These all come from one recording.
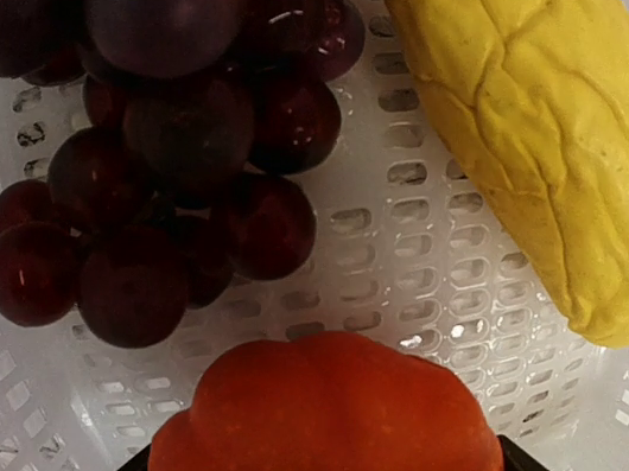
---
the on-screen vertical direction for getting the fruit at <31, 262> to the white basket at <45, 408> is down
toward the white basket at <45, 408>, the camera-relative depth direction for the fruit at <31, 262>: farther
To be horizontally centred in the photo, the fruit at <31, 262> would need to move right.
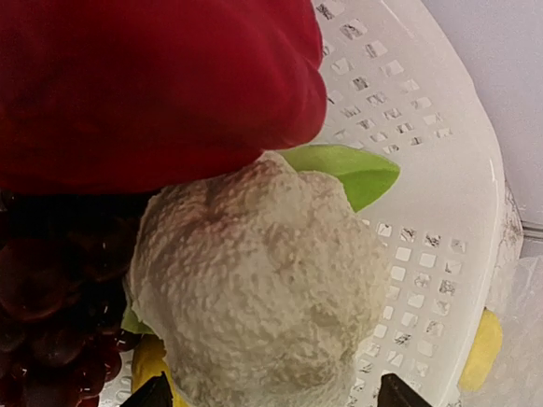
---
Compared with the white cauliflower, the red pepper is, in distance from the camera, closer.
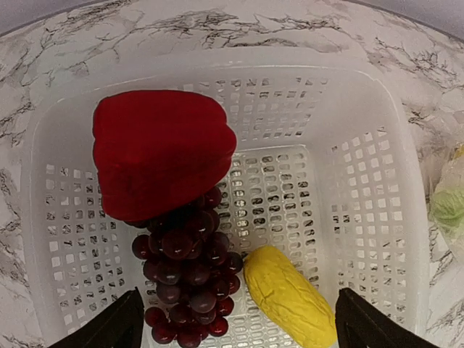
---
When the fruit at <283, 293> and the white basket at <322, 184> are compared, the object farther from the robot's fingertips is the white basket.
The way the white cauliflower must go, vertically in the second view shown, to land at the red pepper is up.
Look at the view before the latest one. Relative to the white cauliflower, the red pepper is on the left in the image.
